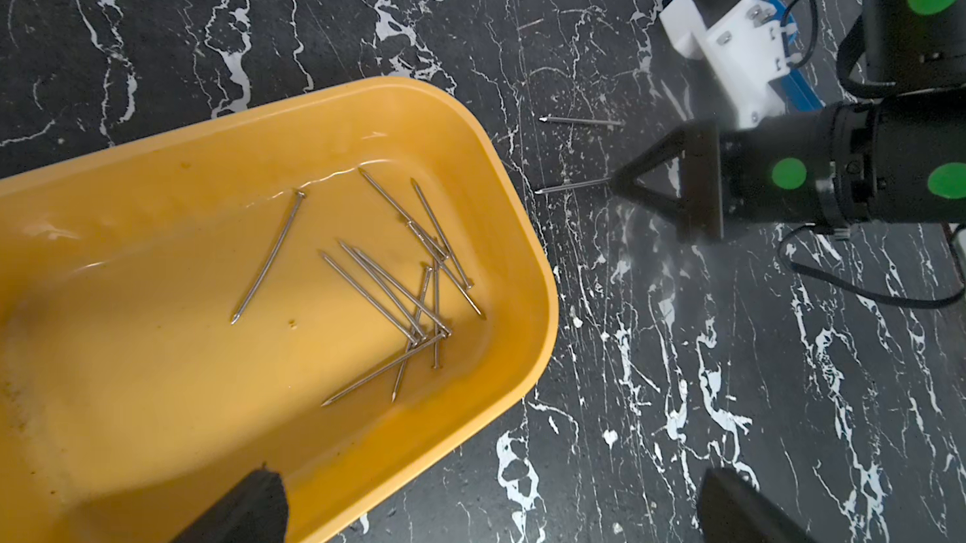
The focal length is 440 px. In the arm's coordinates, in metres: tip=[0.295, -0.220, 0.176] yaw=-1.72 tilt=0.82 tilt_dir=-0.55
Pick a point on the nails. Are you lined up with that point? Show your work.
Nails: at (390, 286)
Going straight down, the gripper lands at: (383, 422)
Error right in the picture: about 0.001 m
Error up in the picture: about 0.070 m
Picture right, in the arm's axes = (cos(yaw), sin(yaw)) = (cos(-1.72), sin(-1.72)) = (-0.149, -0.989)
Picture up, in the arm's axes = (-sin(yaw), cos(yaw)) = (0.989, -0.149)
Move = error right * picture right + error up * picture up = 0.001 * (-0.149, -0.989) + 0.070 * (0.989, -0.149) = (0.069, -0.011) m
Goal = tip + move = (0.295, -0.220) + (0.069, -0.011) = (0.364, -0.231) m
Length of the move = sqrt(0.069^2 + (-0.011)^2) = 0.070 m
Lined up (within 0.02 m)? 0.070 >= 0.02, so no
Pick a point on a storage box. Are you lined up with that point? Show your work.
Storage box: at (84, 335)
Going straight down, the gripper lands at: (383, 422)
Error right in the picture: about -0.137 m
Error up in the picture: about 0.040 m
Picture right, in the arm's axes = (cos(yaw), sin(yaw)) = (cos(-1.72), sin(-1.72)) = (-0.149, -0.989)
Picture up, in the arm's axes = (-sin(yaw), cos(yaw)) = (0.989, -0.149)
Move = error right * picture right + error up * picture up = -0.137 * (-0.149, -0.989) + 0.040 * (0.989, -0.149) = (0.060, 0.130) m
Goal = tip + move = (0.295, -0.220) + (0.060, 0.130) = (0.355, -0.090) m
Length of the move = sqrt(0.060^2 + 0.130^2) = 0.143 m
Lined up (within 0.02 m)? 0.143 >= 0.02, so no
